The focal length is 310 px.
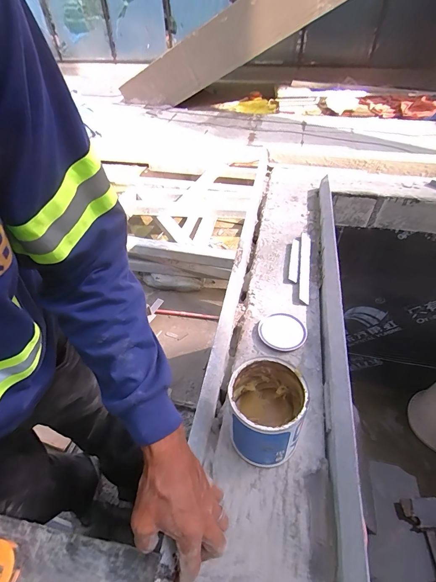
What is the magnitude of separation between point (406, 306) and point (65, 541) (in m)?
1.371

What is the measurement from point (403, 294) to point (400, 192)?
439mm

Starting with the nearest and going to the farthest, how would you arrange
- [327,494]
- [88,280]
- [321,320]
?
[88,280]
[327,494]
[321,320]

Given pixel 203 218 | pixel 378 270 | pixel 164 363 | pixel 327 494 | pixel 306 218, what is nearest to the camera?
pixel 164 363

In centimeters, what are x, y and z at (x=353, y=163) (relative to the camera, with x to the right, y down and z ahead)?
(50.3, -47.1, 115.6)

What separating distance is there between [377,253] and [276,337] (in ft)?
2.566

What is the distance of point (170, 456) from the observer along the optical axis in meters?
0.336

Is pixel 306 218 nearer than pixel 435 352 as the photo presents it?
Yes

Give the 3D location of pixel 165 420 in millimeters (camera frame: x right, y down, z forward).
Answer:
(-59, 145, 350)

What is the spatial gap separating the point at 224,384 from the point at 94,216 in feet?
1.218

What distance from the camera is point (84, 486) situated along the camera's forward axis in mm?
809

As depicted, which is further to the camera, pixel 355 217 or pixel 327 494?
pixel 355 217

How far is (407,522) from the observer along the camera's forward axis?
1.298 metres

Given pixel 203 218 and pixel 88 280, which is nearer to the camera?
pixel 88 280

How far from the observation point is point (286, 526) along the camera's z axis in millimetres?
392

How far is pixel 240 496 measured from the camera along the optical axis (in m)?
0.421

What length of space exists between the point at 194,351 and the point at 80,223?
1711 mm

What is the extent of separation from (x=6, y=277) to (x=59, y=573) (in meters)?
0.376

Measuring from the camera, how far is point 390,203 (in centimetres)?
102.6

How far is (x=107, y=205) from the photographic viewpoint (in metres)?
0.308

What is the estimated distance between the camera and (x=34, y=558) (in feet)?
1.240

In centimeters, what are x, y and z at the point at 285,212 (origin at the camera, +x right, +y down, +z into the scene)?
(20.2, -23.6, 93.3)

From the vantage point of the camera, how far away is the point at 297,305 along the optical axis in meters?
0.667
